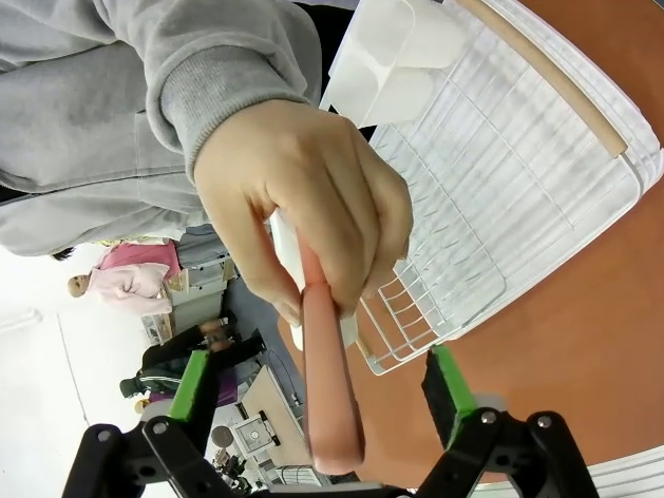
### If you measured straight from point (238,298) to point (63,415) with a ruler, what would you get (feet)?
About 10.2 ft, straight-line.

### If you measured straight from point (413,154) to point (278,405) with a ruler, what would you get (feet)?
About 6.0 ft, straight-line.

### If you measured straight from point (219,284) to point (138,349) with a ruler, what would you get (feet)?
About 6.1 ft, straight-line.

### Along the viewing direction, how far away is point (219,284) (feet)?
It's 14.0 ft away.

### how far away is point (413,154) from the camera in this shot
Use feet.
Estimated at 1.8 ft.

